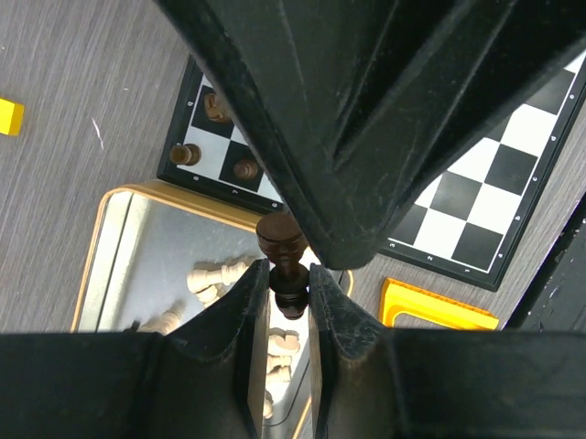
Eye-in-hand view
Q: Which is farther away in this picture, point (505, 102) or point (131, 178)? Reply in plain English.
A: Point (131, 178) lies farther out.
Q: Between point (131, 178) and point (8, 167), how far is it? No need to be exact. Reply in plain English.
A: Looks like 0.10 metres.
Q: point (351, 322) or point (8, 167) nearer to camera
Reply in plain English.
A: Point (351, 322) is nearer.
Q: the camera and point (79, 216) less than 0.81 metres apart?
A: yep
